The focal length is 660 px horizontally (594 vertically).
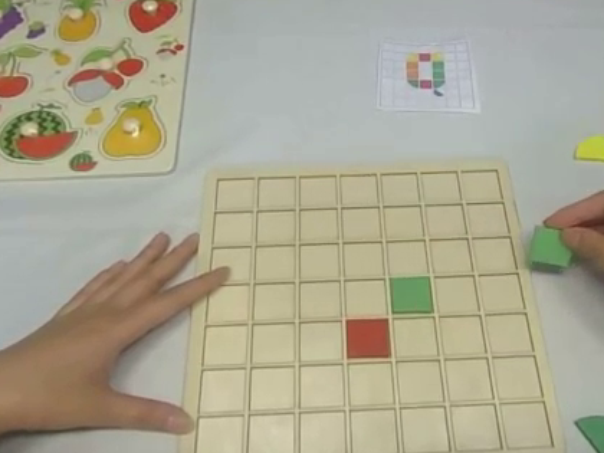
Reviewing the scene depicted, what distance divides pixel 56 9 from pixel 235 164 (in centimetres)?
24.6

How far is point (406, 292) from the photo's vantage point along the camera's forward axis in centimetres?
43.7

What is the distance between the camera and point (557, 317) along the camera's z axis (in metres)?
0.421

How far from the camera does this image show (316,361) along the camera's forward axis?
1.382ft

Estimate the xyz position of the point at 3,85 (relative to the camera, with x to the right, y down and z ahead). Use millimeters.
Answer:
(-239, -127, 542)

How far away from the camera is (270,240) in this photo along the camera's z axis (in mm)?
462

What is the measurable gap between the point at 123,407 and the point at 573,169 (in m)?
0.347

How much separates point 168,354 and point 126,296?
0.048 meters

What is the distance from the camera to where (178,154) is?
0.502 m

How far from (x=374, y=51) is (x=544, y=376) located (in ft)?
1.014

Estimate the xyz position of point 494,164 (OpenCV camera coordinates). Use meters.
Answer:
(0.143, -0.051, 0.479)

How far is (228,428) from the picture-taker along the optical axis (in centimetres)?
40.8

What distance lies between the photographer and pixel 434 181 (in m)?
0.476

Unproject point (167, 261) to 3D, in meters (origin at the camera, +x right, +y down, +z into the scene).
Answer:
(-0.088, 0.024, 0.450)

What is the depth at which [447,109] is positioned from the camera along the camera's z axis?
0.507m

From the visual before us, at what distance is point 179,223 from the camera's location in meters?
0.472

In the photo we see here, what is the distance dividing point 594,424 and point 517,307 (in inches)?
3.37

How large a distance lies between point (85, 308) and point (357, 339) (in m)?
0.168
